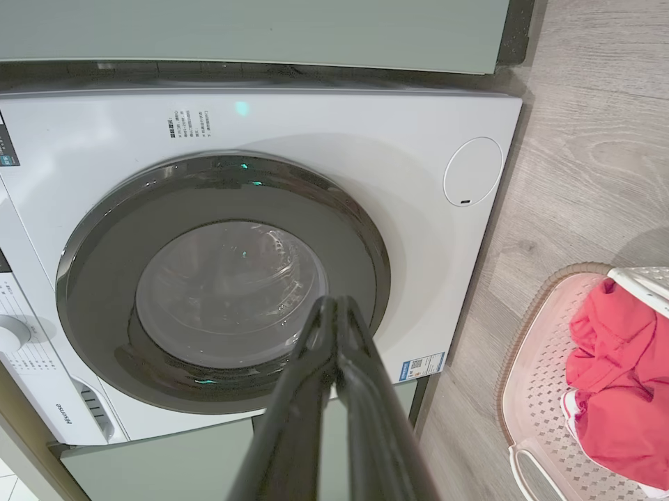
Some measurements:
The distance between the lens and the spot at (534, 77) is 0.527 metres.
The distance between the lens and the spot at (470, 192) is 0.574 metres.
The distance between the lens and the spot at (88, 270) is 0.436 metres.
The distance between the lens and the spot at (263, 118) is 0.428 metres.
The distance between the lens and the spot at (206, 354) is 0.598 metres.
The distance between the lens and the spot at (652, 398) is 0.341 metres.
